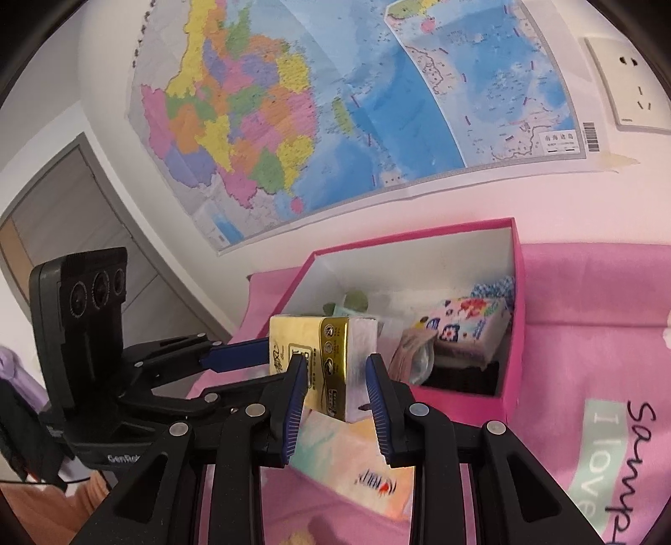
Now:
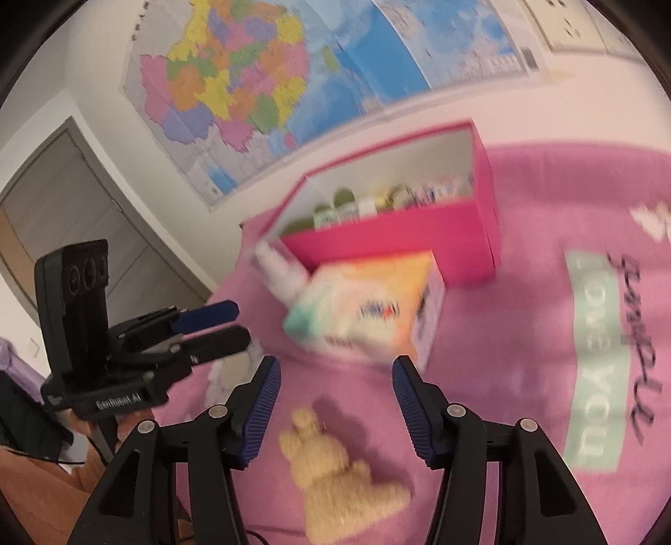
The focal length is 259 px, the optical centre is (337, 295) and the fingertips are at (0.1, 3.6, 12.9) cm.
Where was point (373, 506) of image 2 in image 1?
out of view
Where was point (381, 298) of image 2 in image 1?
[382, 472]
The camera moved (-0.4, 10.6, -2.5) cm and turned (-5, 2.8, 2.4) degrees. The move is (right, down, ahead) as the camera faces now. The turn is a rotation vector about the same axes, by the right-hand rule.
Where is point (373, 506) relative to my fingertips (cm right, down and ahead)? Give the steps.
Match in image 1: out of view, so can't triangulate
Estimated depth: about 11.3 cm
Right of the camera: about 2.1 cm
Down from the camera: about 12.4 cm
Offset = (right, down, depth) - fingertips = (2.1, 12.4, 11.3) - (0.1, 3.6, 12.9) = (2.0, 8.8, -1.6) cm
If I closed now, would that point be between the fingertips? no
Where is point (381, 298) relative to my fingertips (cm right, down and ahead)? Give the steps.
Match in image 1: (382, 472)
Lens distortion: too large to triangulate
Estimated depth: about 18.8 cm
Right of the camera = (x - centre x) * depth / focal length = (381 - 337) * 18.8 / 259 = 3.2 cm
Down from the camera = (y - centre y) * depth / focal length = (298 - 295) * 18.8 / 259 = 0.2 cm
Offset = (right, down, depth) - fingertips = (3.2, 0.2, 18.8) - (0.1, 3.6, 12.9) = (3.1, -3.4, 5.9) cm
If I closed now, would that point be between the fingertips? no
